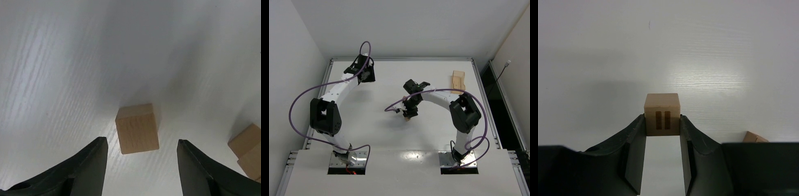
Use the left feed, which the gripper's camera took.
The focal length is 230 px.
What's the plain block seen at 137,128's width? Say it as you would aloud.
three centimetres
For this image, determine the depth of the plain block seen at 137,128. Say it as you would aloud.
seventeen centimetres
